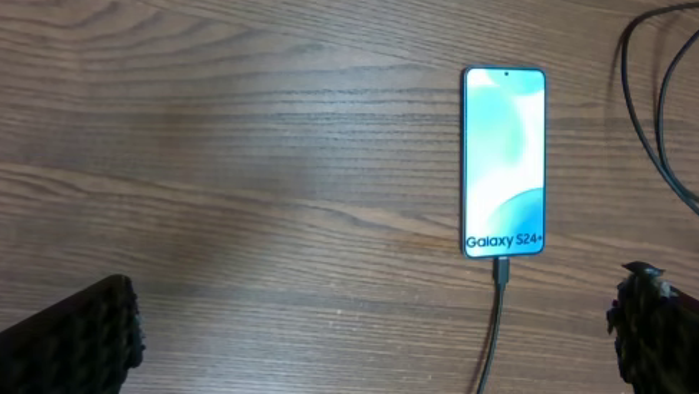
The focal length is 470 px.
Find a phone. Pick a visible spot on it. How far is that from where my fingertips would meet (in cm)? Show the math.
Where the fingertips would meet: pixel (358, 302), depth ≈ 9.5 cm
Phone: pixel (503, 92), depth ≈ 38.7 cm
Forward = object depth − fingertip depth = 38.7 − 9.5 = 29.2 cm
Right of the fingertips ≈ 11.7 cm
Down from the fingertips ≈ -7.1 cm
Distance = √(forward² + right² + down²) = √(29.2² + 11.7² + (-7.1)²) = 32.2 cm
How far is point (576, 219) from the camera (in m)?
0.416
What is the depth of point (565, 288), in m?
0.414
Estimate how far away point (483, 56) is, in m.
0.392
